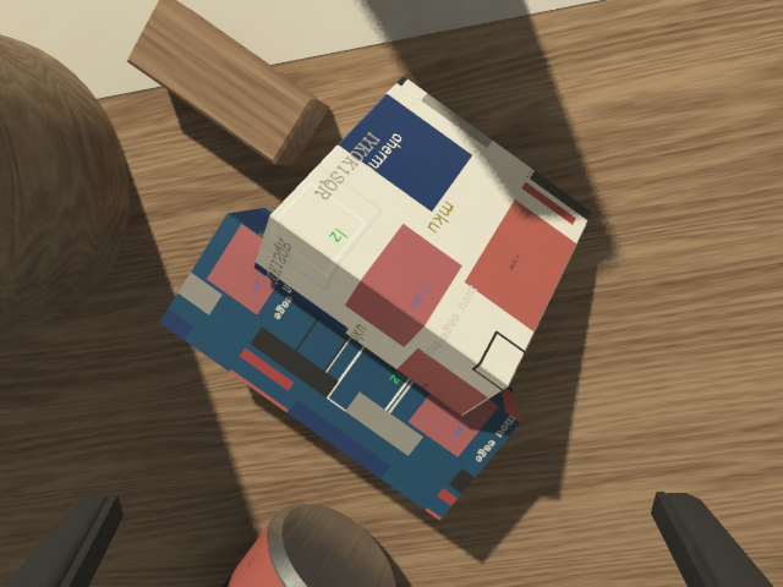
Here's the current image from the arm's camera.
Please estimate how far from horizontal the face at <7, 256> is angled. 90°
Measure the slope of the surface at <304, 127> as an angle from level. 89°
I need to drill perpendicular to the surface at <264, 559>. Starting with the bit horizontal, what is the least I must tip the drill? 32°
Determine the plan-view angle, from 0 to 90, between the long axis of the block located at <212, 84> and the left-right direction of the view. 34°
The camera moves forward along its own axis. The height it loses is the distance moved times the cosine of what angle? 13°
